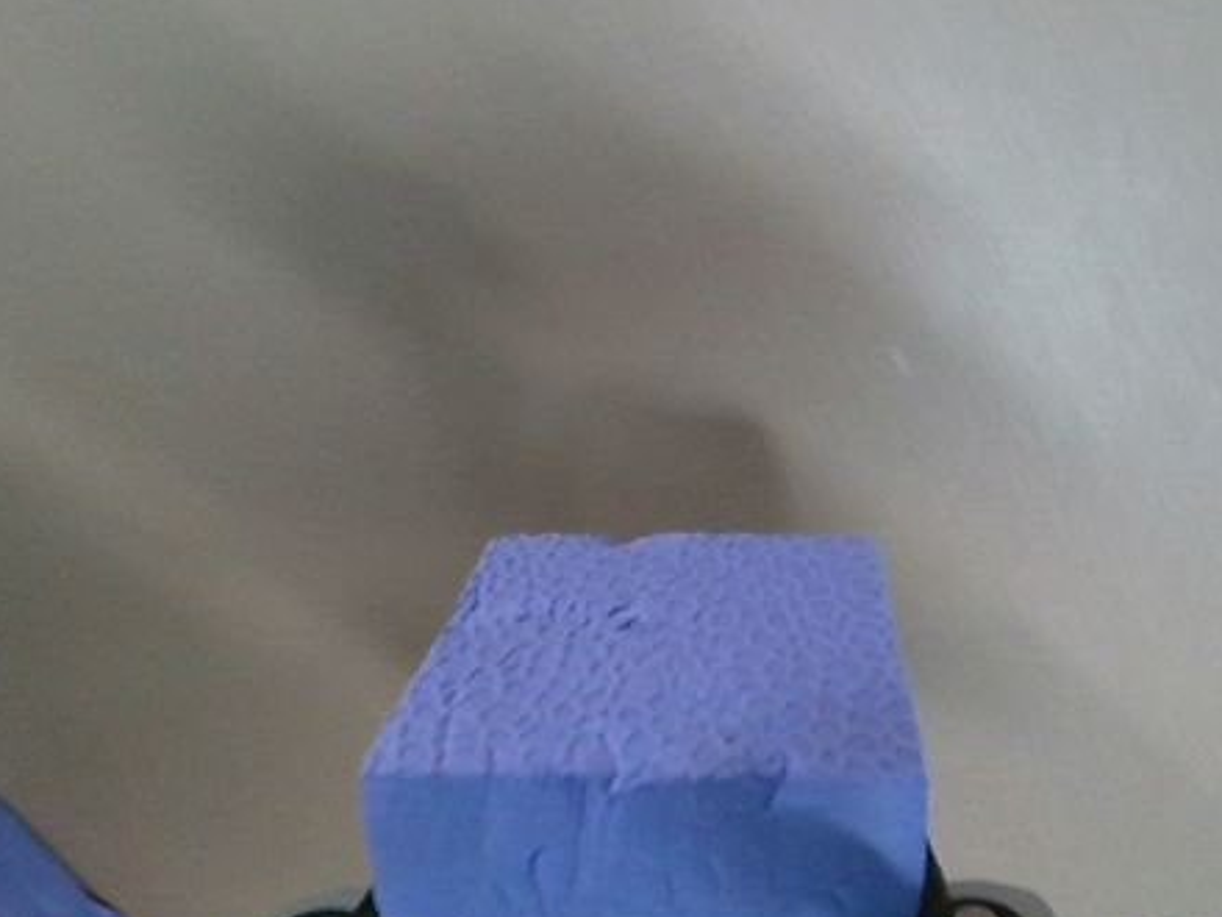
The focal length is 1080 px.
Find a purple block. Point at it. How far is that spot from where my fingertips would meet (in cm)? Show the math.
Where the fingertips would meet: at (677, 818), depth ≈ 16.4 cm
Purple block: at (645, 782), depth ≈ 10.4 cm
Forward = object depth - fingertip depth = 10.4 - 16.4 = -6.0 cm
Right of the fingertips ≈ 0.1 cm
Down from the fingertips ≈ -2.5 cm
Straight-line distance = √(forward² + right² + down²) = √((-6.0)² + 0.1² + (-2.5)²) = 6.5 cm
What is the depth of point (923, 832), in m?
0.108
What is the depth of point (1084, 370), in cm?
21.2
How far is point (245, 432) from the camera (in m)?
0.225
